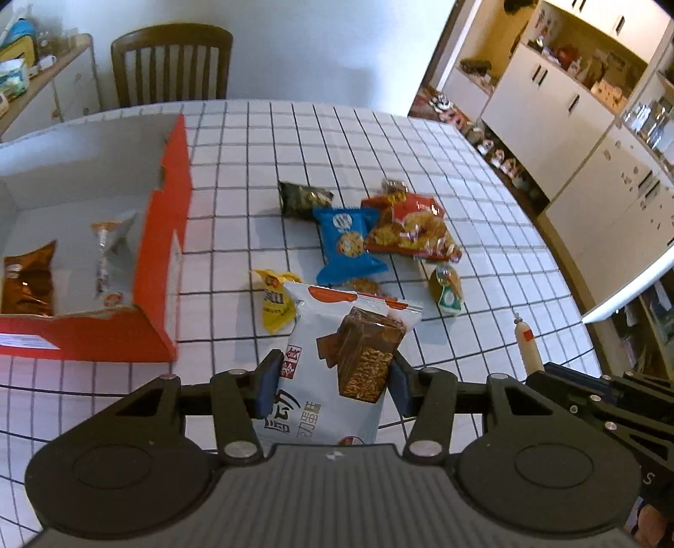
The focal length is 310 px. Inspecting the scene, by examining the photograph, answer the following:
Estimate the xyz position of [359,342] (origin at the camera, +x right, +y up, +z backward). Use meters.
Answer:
(0.011, -0.026, -0.132)

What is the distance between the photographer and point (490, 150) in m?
2.105

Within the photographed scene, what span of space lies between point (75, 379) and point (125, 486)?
0.247 meters

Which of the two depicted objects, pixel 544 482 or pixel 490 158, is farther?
pixel 490 158

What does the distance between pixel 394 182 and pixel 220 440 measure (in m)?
0.376

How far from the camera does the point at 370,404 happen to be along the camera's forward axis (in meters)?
0.121

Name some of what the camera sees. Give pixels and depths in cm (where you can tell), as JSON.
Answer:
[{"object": "wooden chair", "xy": [173, 63], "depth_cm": 77.0}, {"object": "blue cookie pack", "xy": [346, 245], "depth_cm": 29.2}, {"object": "orange box", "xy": [169, 236], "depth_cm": 22.9}, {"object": "dark packet", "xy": [301, 198], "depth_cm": 31.9}, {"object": "brown packet", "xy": [30, 280]}, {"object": "wafer packet", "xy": [337, 363], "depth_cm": 13.0}]

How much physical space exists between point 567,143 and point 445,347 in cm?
203.0

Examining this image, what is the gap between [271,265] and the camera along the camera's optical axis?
306mm

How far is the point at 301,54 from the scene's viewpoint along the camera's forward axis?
910 mm

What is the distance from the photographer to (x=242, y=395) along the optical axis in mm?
86

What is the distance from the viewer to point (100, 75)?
0.695 metres

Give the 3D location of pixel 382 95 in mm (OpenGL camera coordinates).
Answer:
(201, 764, -1132)

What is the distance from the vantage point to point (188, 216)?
1.030 ft

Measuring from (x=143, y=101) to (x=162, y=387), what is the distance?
1204mm

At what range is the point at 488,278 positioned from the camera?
36.6 centimetres

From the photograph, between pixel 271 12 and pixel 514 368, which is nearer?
pixel 514 368

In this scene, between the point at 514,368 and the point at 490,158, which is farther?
the point at 490,158
